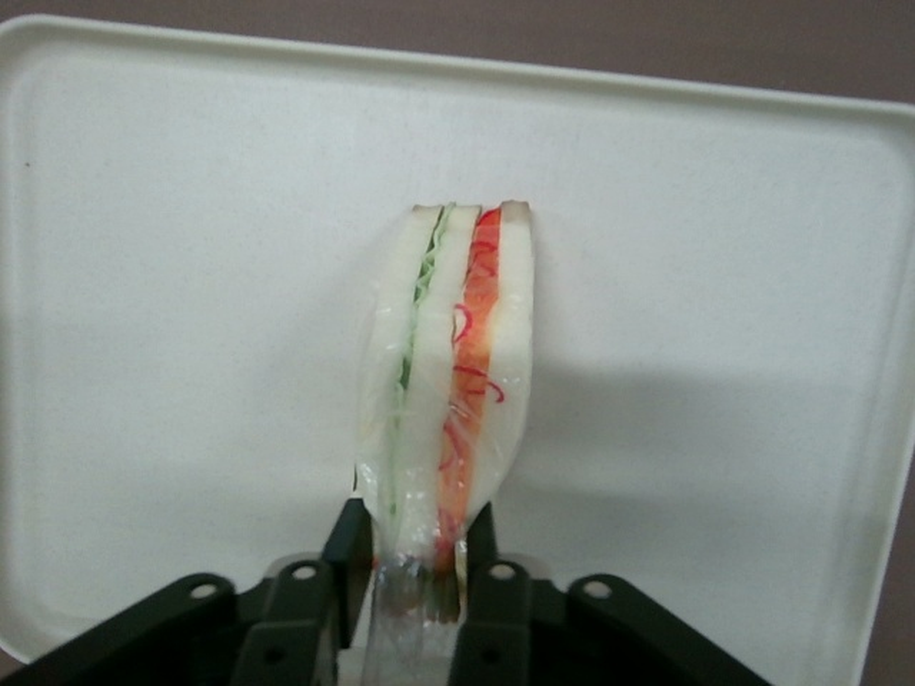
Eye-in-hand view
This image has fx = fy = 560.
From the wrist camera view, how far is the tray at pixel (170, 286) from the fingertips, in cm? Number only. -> 14.6
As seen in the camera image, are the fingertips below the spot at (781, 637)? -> nope
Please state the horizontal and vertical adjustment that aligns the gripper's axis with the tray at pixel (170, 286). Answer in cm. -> left 10.6, up 6.7
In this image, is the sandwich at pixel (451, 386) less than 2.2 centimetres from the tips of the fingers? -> nope
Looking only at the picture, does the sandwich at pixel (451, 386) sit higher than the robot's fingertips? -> yep
